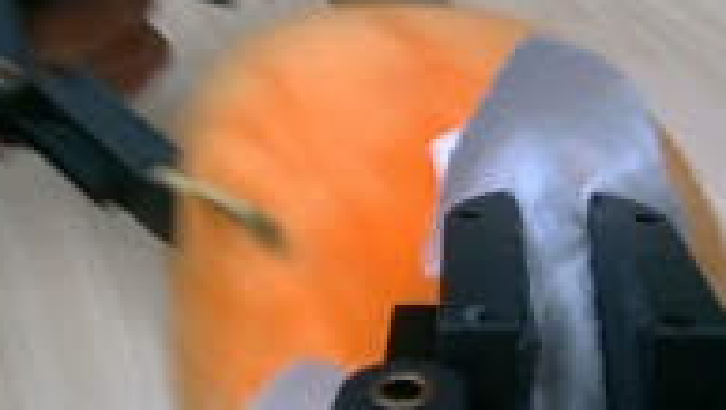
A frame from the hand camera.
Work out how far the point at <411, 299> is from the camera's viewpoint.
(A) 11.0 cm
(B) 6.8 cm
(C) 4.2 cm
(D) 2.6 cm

(A)

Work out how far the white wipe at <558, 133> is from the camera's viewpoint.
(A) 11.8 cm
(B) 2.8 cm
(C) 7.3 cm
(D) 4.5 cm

(A)

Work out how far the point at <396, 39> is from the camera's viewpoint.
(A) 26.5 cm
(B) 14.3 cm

(B)

